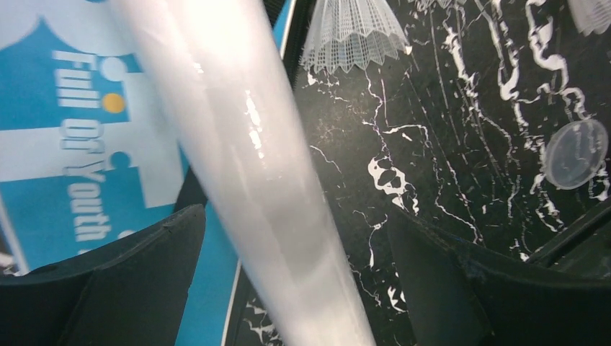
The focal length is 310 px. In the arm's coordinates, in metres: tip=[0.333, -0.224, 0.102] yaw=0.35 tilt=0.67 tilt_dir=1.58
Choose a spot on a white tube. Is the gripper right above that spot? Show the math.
White tube: at (209, 57)
Going straight down, the gripper lands at: (287, 201)
Offset right in the image ≈ -0.035 m
Offset up in the image ≈ 0.071 m
Image right, in the arm's axes = (cos(yaw), sin(yaw)) = (cos(0.35), sin(0.35)) = (0.939, 0.343)
Image up, in the arm's axes = (-sin(yaw), cos(yaw)) = (-0.343, 0.939)
Move = offset right × image right + offset up × image up = -0.035 × (0.939, 0.343) + 0.071 × (-0.343, 0.939) = (-0.057, 0.055) m
Target = tip + move = (0.333, -0.224) + (-0.057, 0.055) = (0.276, -0.169) m
Length of the move = √((-0.057)² + 0.055²) = 0.079 m
Lined up (within 0.02 m)? 0.079 ≥ 0.02, so no
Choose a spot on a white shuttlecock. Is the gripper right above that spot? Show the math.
White shuttlecock: at (344, 48)
Going straight down, the gripper lands at: (287, 201)
Offset right in the image ≈ 0.055 m
Offset up in the image ≈ 0.086 m
Image right, in the arm's axes = (cos(yaw), sin(yaw)) = (cos(0.35), sin(0.35)) = (0.939, 0.343)
Image up, in the arm's axes = (-sin(yaw), cos(yaw)) = (-0.343, 0.939)
Move = offset right × image right + offset up × image up = 0.055 × (0.939, 0.343) + 0.086 × (-0.343, 0.939) = (0.022, 0.100) m
Target = tip + move = (0.333, -0.224) + (0.022, 0.100) = (0.355, -0.124) m
Length of the move = √(0.022² + 0.100²) = 0.102 m
Lined up (within 0.02 m)? 0.102 ≥ 0.02, so no
